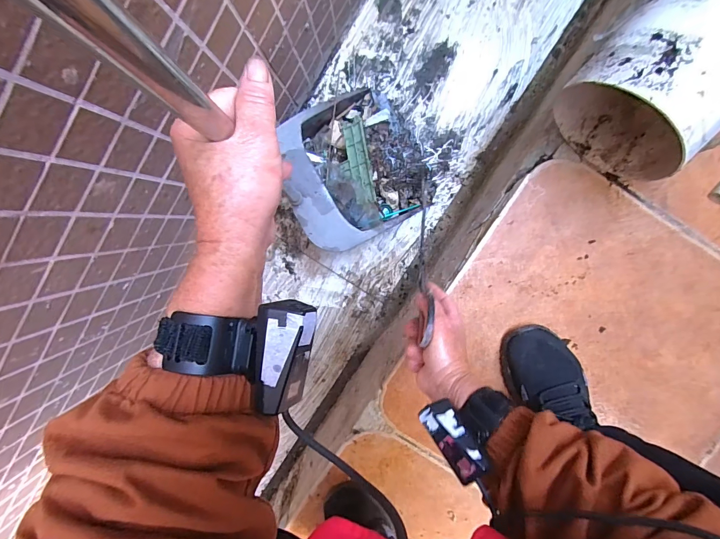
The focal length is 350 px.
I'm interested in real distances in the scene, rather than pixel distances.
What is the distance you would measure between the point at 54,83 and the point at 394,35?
2.029 ft

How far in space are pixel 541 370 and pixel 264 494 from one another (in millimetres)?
690

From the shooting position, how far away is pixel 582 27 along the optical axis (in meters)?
0.66

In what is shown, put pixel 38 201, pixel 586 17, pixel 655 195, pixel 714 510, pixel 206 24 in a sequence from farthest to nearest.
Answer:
pixel 586 17
pixel 655 195
pixel 206 24
pixel 38 201
pixel 714 510

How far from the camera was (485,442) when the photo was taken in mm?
328

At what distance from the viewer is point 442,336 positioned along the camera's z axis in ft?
1.30

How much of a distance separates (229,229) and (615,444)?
1.102ft

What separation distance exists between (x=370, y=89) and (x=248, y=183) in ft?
1.89

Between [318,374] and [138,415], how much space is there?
618 millimetres

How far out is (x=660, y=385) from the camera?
54.9 centimetres

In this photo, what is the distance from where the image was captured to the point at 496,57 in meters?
0.69

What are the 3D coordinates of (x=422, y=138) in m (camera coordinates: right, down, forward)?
(0.127, -0.266, 0.711)

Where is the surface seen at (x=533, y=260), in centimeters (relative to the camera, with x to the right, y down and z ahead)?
(25.9, -1.4, 52.2)

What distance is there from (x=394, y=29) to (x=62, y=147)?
63.0 cm

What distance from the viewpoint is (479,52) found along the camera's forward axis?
27.03 inches

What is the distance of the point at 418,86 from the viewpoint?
0.70 metres

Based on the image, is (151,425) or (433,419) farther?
(433,419)

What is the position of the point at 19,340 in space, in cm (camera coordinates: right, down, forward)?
(-34.9, 7.3, 35.9)

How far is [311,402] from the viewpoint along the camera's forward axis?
0.80 meters

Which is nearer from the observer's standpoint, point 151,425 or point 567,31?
point 151,425

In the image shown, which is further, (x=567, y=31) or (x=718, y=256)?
(x=567, y=31)

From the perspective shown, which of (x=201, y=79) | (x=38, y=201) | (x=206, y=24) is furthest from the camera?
(x=201, y=79)

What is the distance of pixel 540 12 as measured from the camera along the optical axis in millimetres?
667
